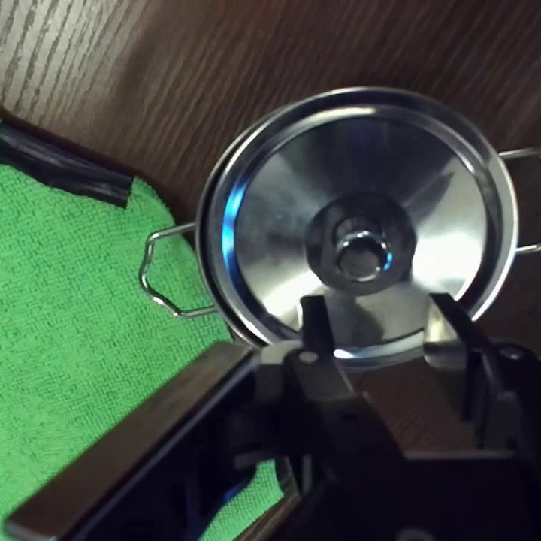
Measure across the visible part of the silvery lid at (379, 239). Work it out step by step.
Real size ≈ 10.1 cm
Edge pixels: (218, 162), (496, 295)
Apparent size = √((496 − 218)² + (295 − 162)²) = 308 px
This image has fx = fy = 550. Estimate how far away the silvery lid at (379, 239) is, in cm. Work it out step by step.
Depth = focal length × real size ÷ apparent size = 550 × 10.1 ÷ 308 = 18.0 cm
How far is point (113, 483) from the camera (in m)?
0.084
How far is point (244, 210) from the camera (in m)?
0.178
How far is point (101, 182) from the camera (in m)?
0.203
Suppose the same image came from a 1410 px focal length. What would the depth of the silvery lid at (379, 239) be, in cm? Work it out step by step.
Depth = focal length × real size ÷ apparent size = 1410 × 10.1 ÷ 308 = 46.2 cm
